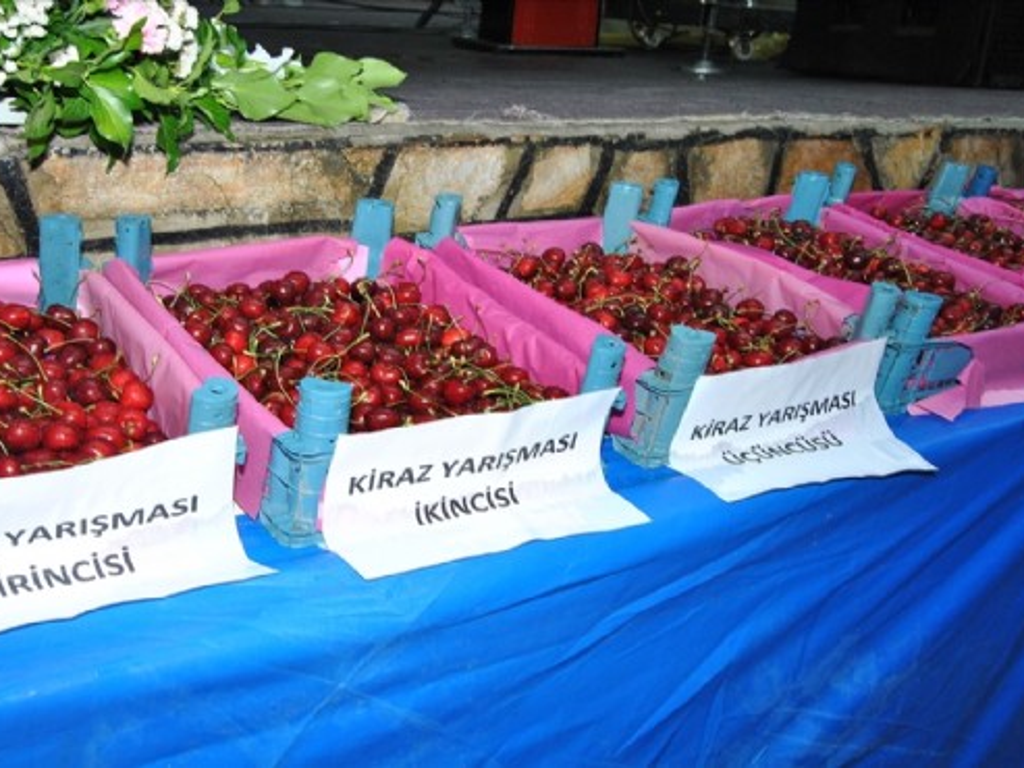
<question>Next, the distance between the stone block seen at (208, 185) and the handwritten text sign seen at (46, 544).</question>
<answer>It comes to 0.62m.</answer>
<question>depth from camera for the stone block seen at (208, 185)</question>
<answer>About 1.55m from the camera.</answer>
<question>Estimate how far from the lens the handwritten text sign seen at (46, 544) is.</question>
<answer>Maybe 1.02m.</answer>
<question>what is distance of the cherry box with pink lining seen at (331, 266) to the camera</question>
<answer>Estimated at 1.53m.</answer>
